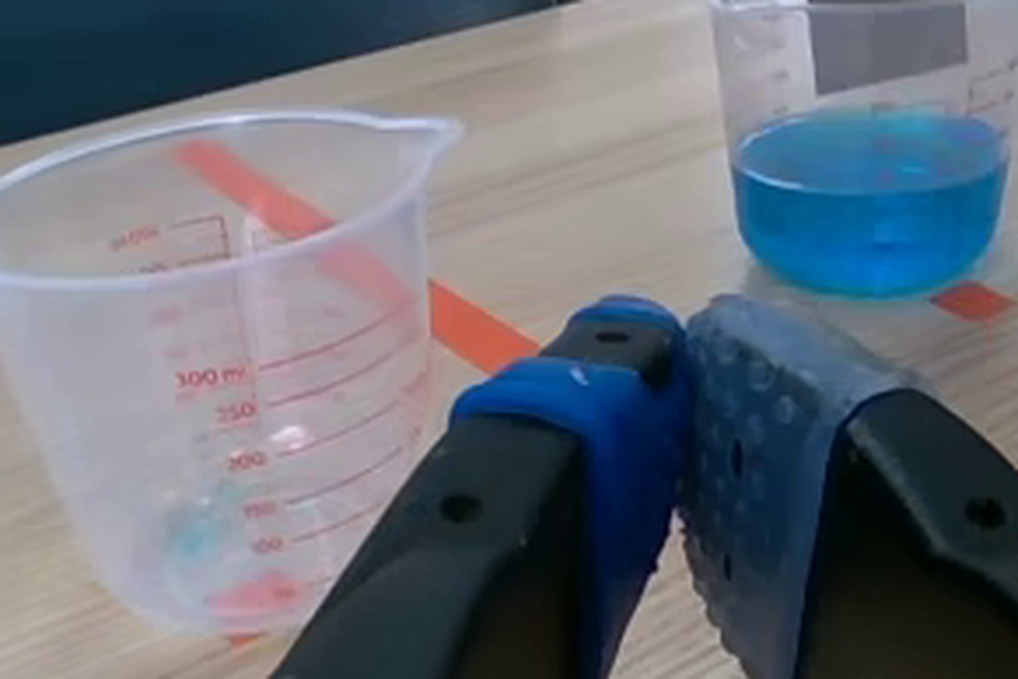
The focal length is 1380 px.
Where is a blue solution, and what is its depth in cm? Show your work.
Position in the image: (862, 201)
Edge pixels: (739, 204), (1002, 204)
Span in pixels = 1002 - 739 = 263 px
Physical span ≈ 7.3 cm
Depth = focal length · physical span / span in pixels = 1380 · 7.3 / 263 = 38.3 cm
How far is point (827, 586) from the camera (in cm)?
10.4
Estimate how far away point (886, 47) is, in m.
0.345
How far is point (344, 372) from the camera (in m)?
0.253
